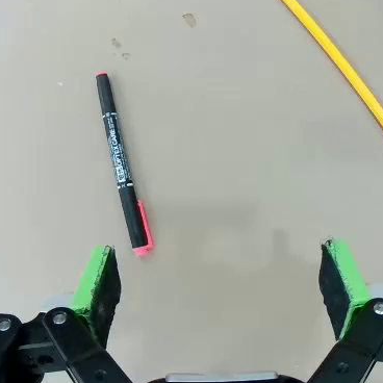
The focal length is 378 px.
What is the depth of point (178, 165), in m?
0.257
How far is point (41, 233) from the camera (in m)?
0.267
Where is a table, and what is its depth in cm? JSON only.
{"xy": [217, 8], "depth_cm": 26.6}
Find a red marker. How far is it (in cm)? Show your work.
Pixel: (123, 165)
Edge pixels: (99, 73), (144, 254)
Size in the image = sqrt((144 - 99)^2 + (254 - 73)^2) = 187 px
Physical size: about 13.2 cm
Depth = focal length * physical size / size in the image = 378 * 13.2 / 187 = 26.7 cm
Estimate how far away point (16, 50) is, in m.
0.289
